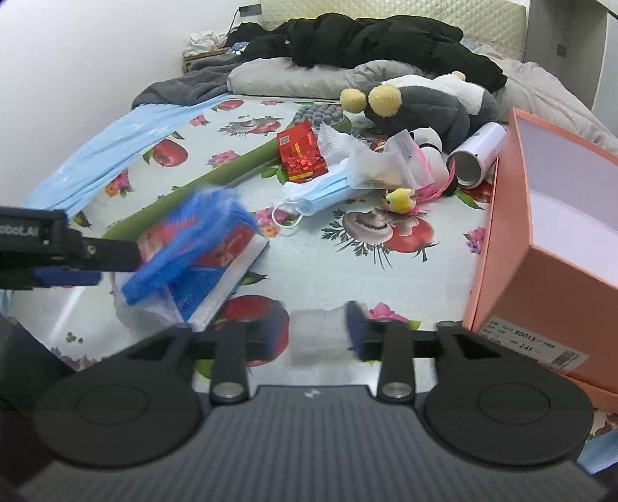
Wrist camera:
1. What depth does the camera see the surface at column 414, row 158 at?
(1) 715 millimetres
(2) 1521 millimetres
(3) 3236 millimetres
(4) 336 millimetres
(4) 336 millimetres
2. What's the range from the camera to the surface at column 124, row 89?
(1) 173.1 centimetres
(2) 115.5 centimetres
(2) 115.5 centimetres
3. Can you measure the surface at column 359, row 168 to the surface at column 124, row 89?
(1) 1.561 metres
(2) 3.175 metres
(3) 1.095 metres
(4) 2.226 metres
(1) 1.561 metres
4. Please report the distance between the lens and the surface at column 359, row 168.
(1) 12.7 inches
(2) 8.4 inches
(1) 12.7 inches
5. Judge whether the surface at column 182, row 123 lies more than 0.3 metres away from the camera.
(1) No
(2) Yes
(2) Yes
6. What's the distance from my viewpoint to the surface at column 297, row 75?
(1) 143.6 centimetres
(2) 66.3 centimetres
(2) 66.3 centimetres
